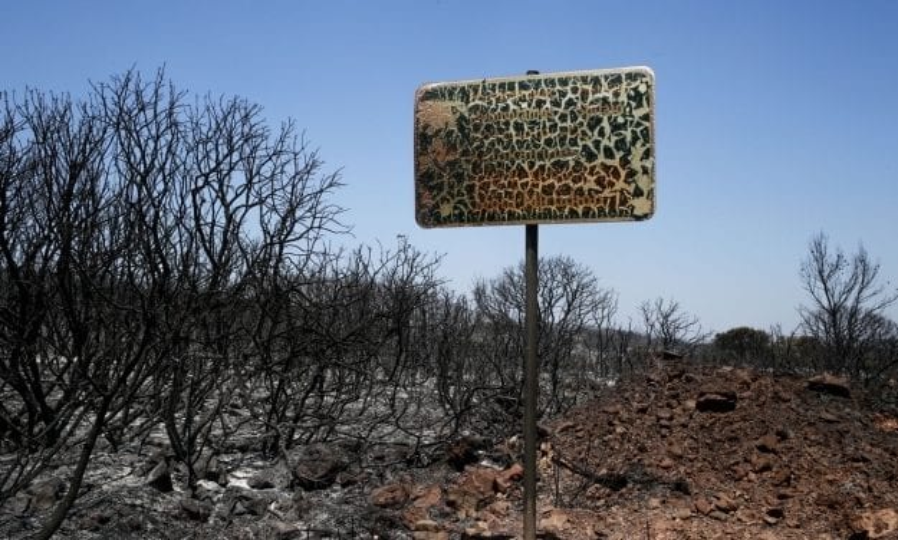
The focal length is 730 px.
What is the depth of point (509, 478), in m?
6.36
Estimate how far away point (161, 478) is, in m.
5.86
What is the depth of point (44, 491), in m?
5.36
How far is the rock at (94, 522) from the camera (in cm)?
505.1
